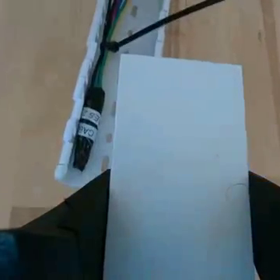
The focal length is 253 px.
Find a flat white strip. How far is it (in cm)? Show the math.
Location: (176, 140)
Edge pixels: (110, 167), (247, 167)
Span in pixels = 247 - 110 = 137 px
Physical span ≈ 4.8 cm
Depth = focal length × physical span / span in pixels = 253 × 4.8 / 137 = 8.9 cm
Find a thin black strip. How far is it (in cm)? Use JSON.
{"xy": [173, 17], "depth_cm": 24.1}
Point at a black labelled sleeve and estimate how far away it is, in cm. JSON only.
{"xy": [89, 124], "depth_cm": 18.4}
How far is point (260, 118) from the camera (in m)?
0.235
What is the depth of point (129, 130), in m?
0.089
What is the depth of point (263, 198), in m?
0.082
